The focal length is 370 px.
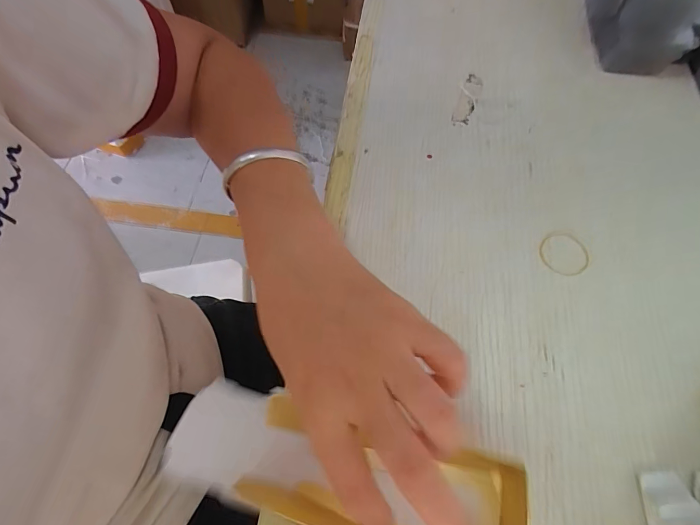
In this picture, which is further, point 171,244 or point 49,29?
point 171,244

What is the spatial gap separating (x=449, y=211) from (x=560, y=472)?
0.184 m

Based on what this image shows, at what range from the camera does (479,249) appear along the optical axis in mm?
280

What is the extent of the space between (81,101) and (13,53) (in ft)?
0.120

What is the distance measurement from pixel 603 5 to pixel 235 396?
0.465 metres

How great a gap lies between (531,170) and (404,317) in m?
0.217

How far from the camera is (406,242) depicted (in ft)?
0.930

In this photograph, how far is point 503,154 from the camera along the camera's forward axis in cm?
31.8

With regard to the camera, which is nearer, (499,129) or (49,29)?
(49,29)

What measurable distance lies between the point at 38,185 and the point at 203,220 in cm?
95.1

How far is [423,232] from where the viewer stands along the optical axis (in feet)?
0.947

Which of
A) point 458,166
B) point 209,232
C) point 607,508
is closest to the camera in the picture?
point 607,508

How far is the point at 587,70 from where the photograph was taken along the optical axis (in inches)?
14.59

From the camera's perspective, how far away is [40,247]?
191mm

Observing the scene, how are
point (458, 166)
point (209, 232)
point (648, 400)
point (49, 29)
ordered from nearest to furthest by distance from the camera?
point (49, 29)
point (648, 400)
point (458, 166)
point (209, 232)

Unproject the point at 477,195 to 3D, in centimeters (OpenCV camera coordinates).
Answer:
(10.2, -5.4, 29.9)

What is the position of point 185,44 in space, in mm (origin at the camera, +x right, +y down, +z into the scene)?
(-113, -150, 259)

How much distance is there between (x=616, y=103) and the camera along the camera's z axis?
36.2 centimetres

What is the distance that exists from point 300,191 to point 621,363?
0.754 ft

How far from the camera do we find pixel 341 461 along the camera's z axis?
15.2 cm

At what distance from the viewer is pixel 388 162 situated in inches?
12.30

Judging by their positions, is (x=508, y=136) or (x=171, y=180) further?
(x=171, y=180)

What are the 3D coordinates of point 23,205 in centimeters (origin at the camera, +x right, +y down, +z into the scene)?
(-16.1, -2.8, 18.4)
